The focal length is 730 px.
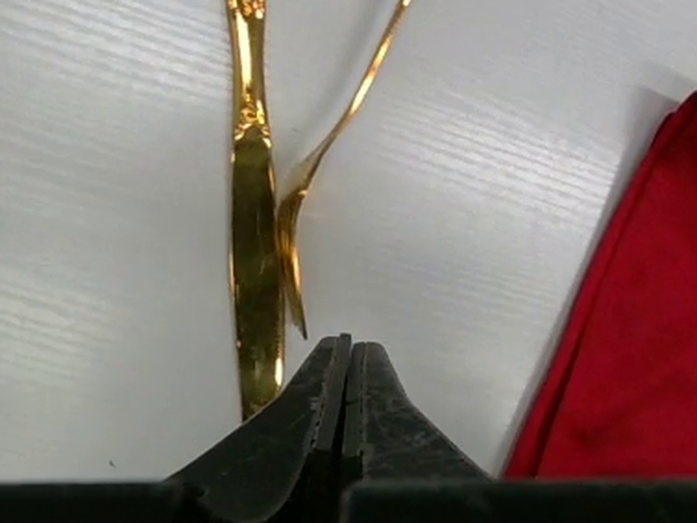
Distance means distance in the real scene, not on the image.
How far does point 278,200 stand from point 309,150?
0.022 metres

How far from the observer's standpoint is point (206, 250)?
0.902 ft

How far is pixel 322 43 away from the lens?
0.269 m

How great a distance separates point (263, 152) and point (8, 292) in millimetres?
104

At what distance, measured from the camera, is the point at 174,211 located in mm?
270

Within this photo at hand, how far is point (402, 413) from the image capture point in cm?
10.1

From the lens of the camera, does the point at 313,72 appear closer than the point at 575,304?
Yes

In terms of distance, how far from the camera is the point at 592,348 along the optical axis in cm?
31.3

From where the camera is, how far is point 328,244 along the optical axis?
284 millimetres

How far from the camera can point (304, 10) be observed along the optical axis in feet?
0.872

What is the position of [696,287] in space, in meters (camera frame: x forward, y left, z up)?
(0.318, -0.156, -0.012)

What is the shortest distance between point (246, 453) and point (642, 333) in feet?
0.890

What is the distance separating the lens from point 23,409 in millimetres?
271

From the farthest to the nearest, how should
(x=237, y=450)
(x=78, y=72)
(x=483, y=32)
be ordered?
(x=483, y=32), (x=78, y=72), (x=237, y=450)

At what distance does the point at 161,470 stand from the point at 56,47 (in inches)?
6.36

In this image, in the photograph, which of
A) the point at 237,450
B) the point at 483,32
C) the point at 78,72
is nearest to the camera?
the point at 237,450

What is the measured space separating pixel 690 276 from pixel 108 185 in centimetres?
24.7

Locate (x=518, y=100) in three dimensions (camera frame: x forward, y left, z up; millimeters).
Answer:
(289, -68, 64)

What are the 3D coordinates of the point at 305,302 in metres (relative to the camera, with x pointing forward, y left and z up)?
(0.286, 0.017, -0.016)

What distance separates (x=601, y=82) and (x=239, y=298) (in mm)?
171

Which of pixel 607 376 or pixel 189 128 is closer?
pixel 189 128

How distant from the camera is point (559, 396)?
315mm

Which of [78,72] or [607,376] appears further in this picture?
[607,376]
